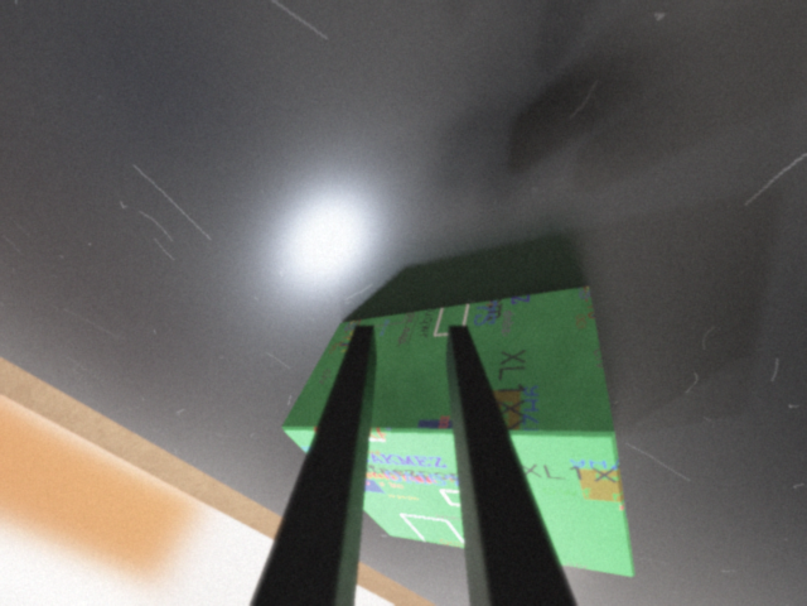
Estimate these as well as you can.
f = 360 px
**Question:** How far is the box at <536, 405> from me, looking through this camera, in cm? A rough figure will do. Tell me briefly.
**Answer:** Depth: 8 cm.

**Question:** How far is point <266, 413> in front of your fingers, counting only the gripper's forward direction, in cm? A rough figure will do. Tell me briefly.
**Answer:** Close to 7 cm.

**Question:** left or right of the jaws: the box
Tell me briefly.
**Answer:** Confirmed: right.

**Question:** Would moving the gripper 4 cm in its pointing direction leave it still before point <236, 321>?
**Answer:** Yes.

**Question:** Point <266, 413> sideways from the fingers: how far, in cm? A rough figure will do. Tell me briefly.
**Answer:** Close to 9 cm to the left.

